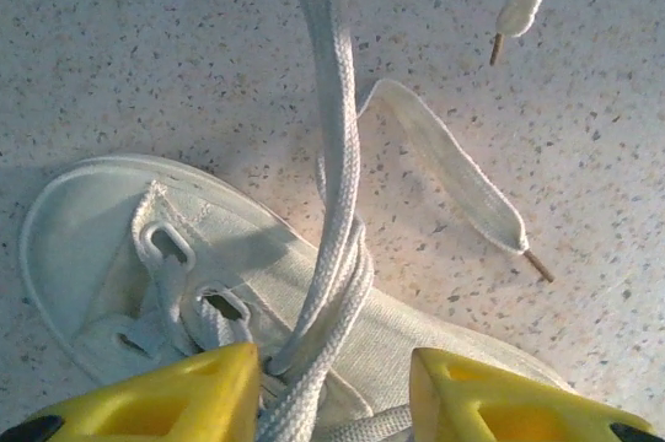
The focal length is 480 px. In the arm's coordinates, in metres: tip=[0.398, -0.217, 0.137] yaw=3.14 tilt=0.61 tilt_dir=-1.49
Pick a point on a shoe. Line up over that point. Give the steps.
Shoe: pixel (107, 237)
Where the gripper would land: (343, 341)
Error right in the image: about -0.087 m
Error up in the image: about 0.031 m
Image right, in the arm's axes = (cos(yaw), sin(yaw)) = (cos(3.14), sin(3.14)) = (-1.000, 0.002)
Image up, in the arm's axes = (-sin(yaw), cos(yaw)) = (-0.002, -1.000)
Move = error right * image right + error up * image up = -0.087 * (-1.000, 0.002) + 0.031 * (-0.002, -1.000) = (0.087, -0.031) m
New position = tip + move = (0.398, -0.217) + (0.087, -0.031) = (0.485, -0.248) m
Distance to move = sqrt(0.087^2 + (-0.031)^2) = 0.092 m
Lined up already (within 0.02 m)? 0.092 >= 0.02, so no
